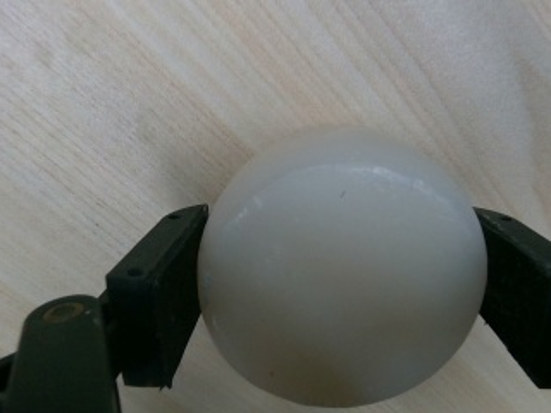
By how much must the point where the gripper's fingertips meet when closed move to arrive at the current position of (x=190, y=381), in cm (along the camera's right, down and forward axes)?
(-4.6, 5.1, 1.7)

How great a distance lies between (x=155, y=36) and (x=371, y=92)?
0.185ft

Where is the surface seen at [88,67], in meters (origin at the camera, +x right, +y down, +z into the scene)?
(-0.047, -0.035, 0.097)

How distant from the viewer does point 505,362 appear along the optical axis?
0.419 feet

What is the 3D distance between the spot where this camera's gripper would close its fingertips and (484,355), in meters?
0.07

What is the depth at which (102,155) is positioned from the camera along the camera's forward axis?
0.340 feet

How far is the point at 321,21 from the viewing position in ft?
0.30

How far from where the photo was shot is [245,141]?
103 mm

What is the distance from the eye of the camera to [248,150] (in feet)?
0.34

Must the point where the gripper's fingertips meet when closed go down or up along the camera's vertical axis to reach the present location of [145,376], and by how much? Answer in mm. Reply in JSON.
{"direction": "down", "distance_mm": 24}

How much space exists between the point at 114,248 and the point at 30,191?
0.03 metres

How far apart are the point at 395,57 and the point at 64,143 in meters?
0.09

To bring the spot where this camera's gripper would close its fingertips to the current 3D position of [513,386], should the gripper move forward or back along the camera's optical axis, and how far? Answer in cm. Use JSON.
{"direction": "forward", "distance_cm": 2.0}

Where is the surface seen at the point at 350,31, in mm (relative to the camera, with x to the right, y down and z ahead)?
(19, -44, 94)

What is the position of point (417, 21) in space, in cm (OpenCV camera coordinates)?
(3.6, -4.7, 9.3)

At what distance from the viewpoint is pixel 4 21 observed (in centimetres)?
9.4

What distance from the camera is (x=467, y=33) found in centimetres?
9.4

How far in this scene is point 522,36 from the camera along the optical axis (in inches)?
3.69

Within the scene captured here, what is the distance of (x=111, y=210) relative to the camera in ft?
0.36

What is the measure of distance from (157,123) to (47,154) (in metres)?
0.03

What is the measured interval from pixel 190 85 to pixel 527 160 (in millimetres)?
98
